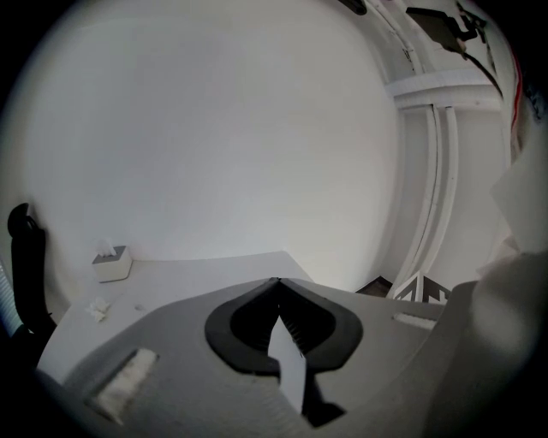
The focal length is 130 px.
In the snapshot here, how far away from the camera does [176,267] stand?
0.373m

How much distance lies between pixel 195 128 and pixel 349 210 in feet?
2.662

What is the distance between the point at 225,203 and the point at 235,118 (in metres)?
0.289

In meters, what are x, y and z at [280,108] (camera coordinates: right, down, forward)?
(0.021, -0.402, 0.395)

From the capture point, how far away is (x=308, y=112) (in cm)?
43.8

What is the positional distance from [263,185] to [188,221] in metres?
0.290

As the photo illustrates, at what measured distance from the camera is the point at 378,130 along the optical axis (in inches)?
24.74

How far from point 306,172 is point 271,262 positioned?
39.5 centimetres

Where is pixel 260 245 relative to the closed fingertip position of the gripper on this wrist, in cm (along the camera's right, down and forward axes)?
(-6.7, 7.1, 42.0)

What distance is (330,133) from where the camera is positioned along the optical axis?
1.646 feet

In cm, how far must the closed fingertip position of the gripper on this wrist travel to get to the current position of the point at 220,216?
38.1

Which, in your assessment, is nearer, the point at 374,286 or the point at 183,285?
the point at 183,285

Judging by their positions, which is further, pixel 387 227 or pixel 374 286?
pixel 374 286

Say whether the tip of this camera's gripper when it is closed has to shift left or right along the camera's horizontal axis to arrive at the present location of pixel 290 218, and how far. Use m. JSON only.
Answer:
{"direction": "right", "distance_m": 0.060}

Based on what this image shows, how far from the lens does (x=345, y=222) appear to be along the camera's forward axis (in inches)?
27.54

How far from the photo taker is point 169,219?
36.3 centimetres

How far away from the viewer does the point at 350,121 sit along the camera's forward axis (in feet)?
1.731

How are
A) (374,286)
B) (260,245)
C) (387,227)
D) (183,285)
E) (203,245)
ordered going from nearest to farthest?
(183,285) < (203,245) < (260,245) < (387,227) < (374,286)

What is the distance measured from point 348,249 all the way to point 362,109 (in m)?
0.892

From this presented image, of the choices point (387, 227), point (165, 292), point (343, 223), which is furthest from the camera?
point (387, 227)

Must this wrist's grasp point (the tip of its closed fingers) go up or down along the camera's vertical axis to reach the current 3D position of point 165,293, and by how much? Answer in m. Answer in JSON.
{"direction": "down", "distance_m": 0.160}

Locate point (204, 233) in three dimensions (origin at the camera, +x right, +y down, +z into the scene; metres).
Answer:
(-0.251, 0.060, 0.425)

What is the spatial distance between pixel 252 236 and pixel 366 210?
0.766 metres

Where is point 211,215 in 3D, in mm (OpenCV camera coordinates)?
(-219, -4, 417)

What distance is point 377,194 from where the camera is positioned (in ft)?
2.540

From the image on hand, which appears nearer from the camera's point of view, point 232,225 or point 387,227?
point 232,225

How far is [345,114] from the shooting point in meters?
0.504
